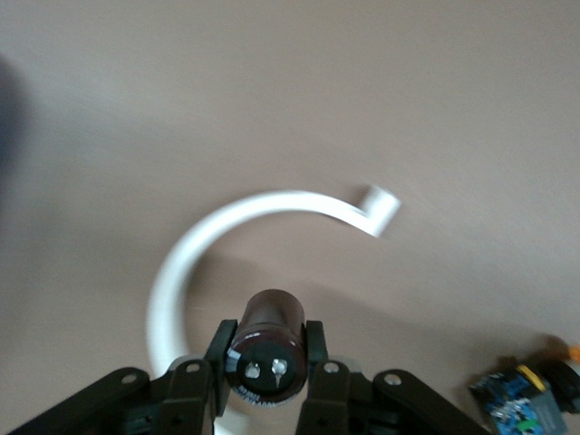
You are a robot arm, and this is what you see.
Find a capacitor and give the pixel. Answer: column 268, row 349
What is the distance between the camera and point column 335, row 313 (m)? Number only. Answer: 0.228
